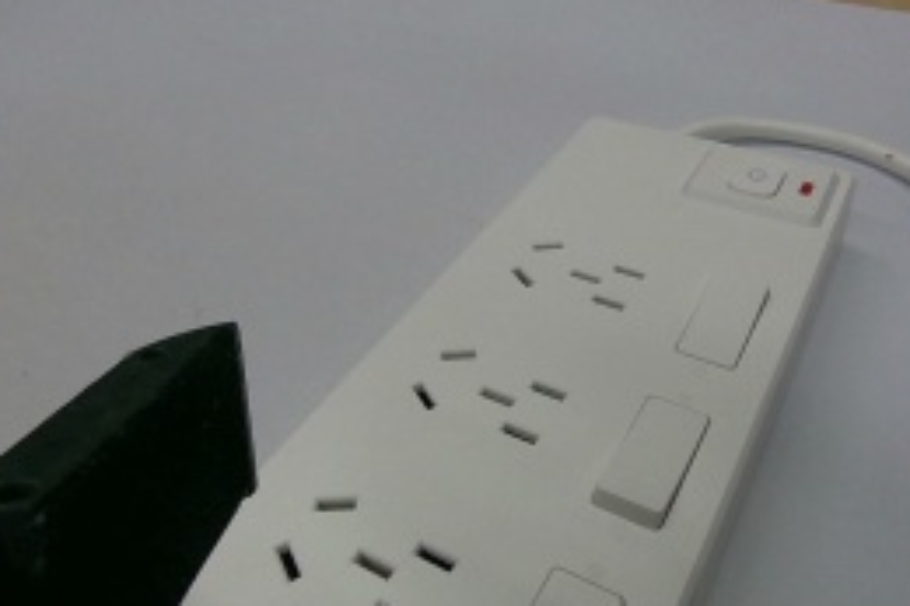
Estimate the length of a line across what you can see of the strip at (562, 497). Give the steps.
Real size ≈ 8.4 cm
Edge pixels: (355, 371), (696, 579)
Apparent size = √((696 − 355)² + (579 − 371)²) = 399 px
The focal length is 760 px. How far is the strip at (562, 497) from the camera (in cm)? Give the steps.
Depth = focal length × real size / apparent size = 760 × 8.4 / 399 = 16.0 cm
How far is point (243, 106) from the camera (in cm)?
31.7
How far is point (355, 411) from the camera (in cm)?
16.2
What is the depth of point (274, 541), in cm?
14.1
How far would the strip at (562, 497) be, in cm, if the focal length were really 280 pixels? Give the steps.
Depth = focal length × real size / apparent size = 280 × 8.4 / 399 = 5.9 cm
